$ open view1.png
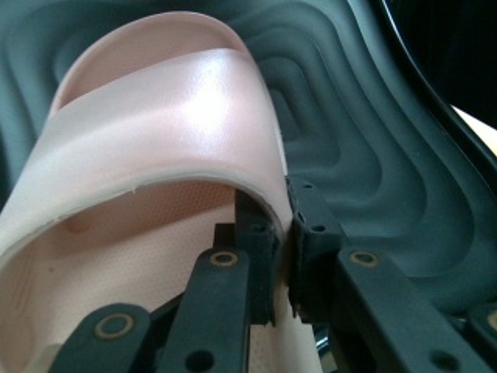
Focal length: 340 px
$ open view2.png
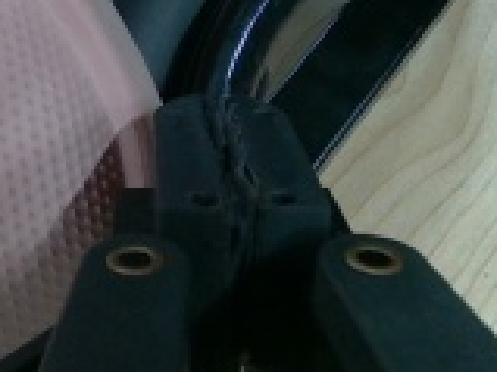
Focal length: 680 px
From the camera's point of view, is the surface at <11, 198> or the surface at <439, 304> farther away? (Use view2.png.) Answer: The surface at <11, 198>.
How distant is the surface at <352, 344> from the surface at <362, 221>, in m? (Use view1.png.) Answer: 0.14 metres.
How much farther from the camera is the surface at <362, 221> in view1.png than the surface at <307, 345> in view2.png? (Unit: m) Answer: 0.12 metres.
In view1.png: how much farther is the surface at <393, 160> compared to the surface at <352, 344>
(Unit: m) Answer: 0.15 metres.
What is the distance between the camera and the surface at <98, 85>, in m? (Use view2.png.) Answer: 0.10 metres.
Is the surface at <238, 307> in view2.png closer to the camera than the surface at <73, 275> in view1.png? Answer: Yes.
